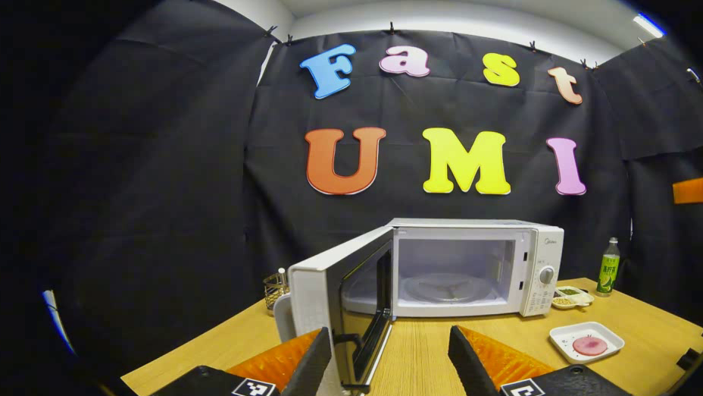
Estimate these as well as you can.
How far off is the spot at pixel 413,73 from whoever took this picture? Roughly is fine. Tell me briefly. Roughly 884mm from the viewpoint.
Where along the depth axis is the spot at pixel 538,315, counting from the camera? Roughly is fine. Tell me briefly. 360mm, roughly.
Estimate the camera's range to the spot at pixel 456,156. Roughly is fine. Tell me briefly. Roughly 799mm from the viewpoint.
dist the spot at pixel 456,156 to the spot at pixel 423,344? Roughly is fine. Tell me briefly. Just about 703mm.
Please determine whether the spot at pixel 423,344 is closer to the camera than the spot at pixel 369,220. Yes.
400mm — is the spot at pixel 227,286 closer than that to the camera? No.
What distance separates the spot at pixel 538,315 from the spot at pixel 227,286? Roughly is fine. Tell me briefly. 958mm
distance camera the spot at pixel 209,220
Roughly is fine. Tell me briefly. The camera is 725mm from the spot at pixel 209,220.
